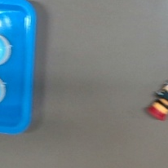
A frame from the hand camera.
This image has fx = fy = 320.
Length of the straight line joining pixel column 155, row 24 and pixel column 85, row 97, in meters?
0.198 m
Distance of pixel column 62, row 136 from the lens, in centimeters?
65.3 cm
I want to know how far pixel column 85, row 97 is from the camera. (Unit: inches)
24.9 in
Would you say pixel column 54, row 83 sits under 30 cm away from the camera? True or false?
False
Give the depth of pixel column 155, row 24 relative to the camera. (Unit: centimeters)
59.0 cm
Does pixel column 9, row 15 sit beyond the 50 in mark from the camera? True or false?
False
